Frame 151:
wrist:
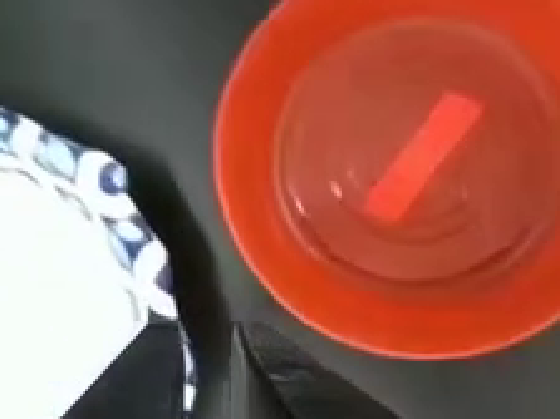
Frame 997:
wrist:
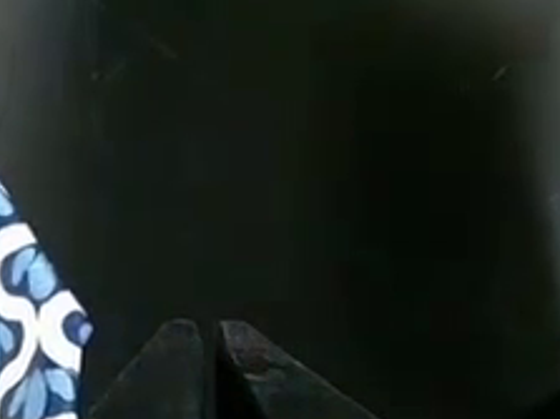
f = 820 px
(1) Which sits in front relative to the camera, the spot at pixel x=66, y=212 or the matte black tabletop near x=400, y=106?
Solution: the spot at pixel x=66, y=212
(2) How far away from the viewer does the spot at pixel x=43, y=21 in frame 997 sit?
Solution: 0.324 metres
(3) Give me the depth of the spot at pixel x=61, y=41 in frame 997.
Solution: 0.321 metres
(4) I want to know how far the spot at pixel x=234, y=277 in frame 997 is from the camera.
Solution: 0.287 metres
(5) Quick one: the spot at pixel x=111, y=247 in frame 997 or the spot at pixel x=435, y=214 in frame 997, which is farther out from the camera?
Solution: the spot at pixel x=435, y=214 in frame 997
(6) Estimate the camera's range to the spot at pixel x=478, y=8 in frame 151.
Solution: 0.270 metres
